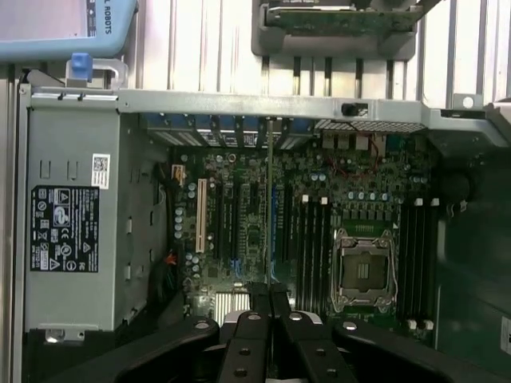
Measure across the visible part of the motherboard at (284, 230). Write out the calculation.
Actual size ~ 31.2 cm
Edge pixels: (172, 226), (429, 236)
Size in pixels = sqrt((429 - 172)**2 + (236 - 226)**2) = 257 px
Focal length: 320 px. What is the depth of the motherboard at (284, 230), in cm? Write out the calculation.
Distance from the camera = focal length * actual size / size in pixels = 320 * 31.2 / 257 = 38.8 cm
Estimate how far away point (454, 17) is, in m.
0.40
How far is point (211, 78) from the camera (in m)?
0.39
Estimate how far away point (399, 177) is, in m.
0.38
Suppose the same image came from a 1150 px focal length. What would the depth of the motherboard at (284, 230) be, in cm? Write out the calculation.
Distance from the camera = focal length * actual size / size in pixels = 1150 * 31.2 / 257 = 139.6 cm
